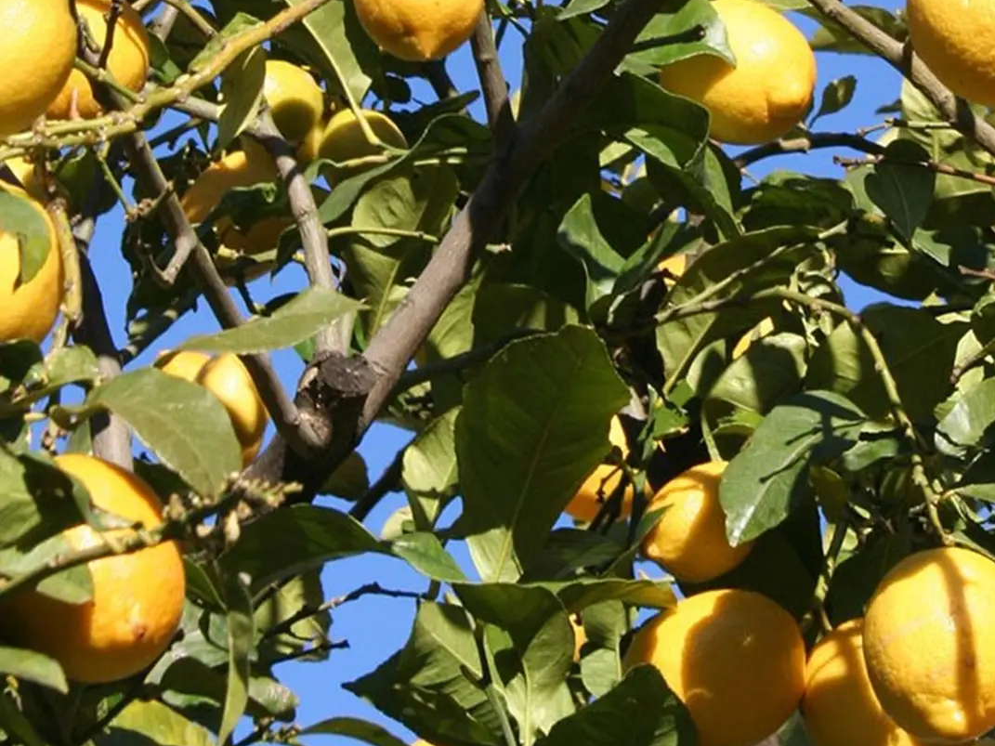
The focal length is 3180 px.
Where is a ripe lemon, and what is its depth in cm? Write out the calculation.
Pixel: (948, 644)
Edges: (946, 550), (950, 739)
Size in the image = √((950 − 946)² + (739 − 550)²) = 189 px
Actual size ≈ 7.6 cm
Depth = focal length × actual size / size in the image = 3180 × 7.6 / 189 = 127.9 cm
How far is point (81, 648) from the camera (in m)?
1.115
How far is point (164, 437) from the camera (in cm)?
108.4
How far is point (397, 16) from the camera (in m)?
1.283
